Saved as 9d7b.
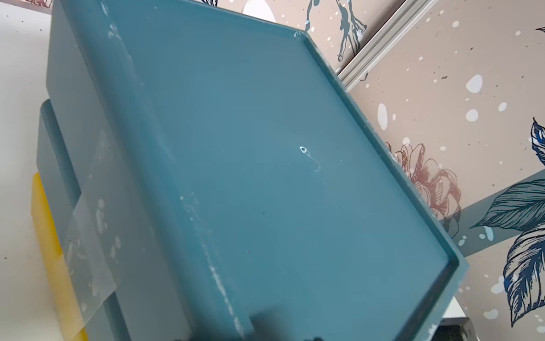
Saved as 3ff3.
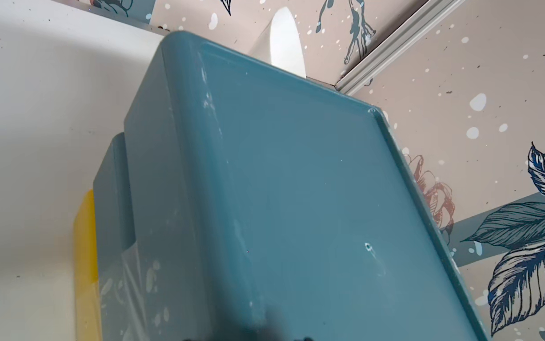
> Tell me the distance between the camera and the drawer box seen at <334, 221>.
0.157 metres
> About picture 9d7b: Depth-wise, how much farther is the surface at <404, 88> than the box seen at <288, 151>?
0.642 metres
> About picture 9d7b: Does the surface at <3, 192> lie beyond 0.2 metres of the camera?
yes
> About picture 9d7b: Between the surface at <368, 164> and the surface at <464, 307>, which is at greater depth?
the surface at <464, 307>
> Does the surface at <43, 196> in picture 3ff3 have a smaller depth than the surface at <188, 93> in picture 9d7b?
no
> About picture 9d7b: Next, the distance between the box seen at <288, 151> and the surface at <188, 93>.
0.059 metres
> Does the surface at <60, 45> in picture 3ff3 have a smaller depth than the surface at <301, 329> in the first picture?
no
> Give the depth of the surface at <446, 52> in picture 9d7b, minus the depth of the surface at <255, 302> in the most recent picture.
0.647 metres
